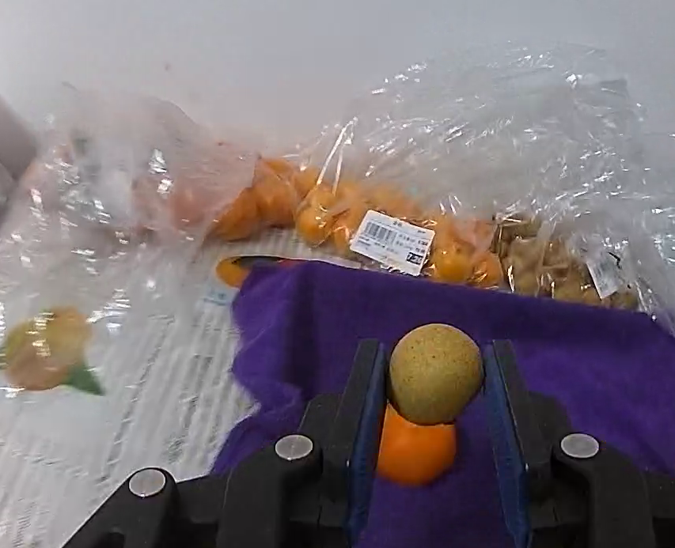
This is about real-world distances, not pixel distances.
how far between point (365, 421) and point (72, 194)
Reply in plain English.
27.4 centimeters or so.
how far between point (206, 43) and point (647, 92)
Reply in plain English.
44.0 centimeters or so.
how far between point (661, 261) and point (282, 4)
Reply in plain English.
39.7 centimeters or so.
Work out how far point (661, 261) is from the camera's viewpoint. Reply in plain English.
Around 33.0 centimeters.
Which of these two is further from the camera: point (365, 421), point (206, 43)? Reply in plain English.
Point (206, 43), by depth.
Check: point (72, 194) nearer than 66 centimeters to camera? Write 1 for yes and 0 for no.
1
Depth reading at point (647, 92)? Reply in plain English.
Approximately 39.0 centimeters.
